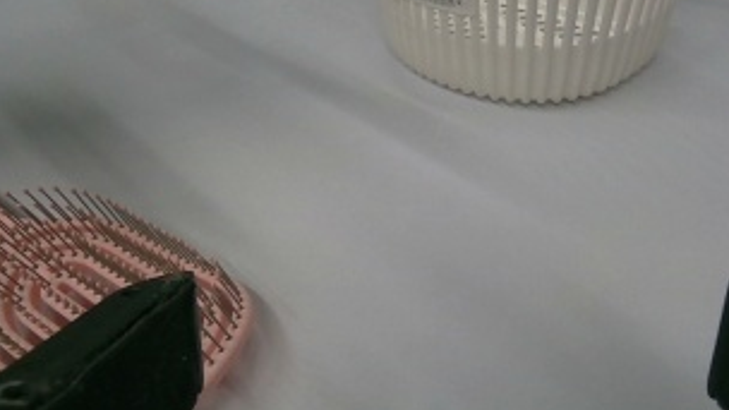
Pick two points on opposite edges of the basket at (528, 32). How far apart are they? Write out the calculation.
True span: about 13.1 cm
Edges: (384, 32), (663, 32)
Span in the image = 663 - 384 = 279 px
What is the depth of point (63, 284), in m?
0.19
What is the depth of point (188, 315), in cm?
8.0
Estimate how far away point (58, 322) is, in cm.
18.3
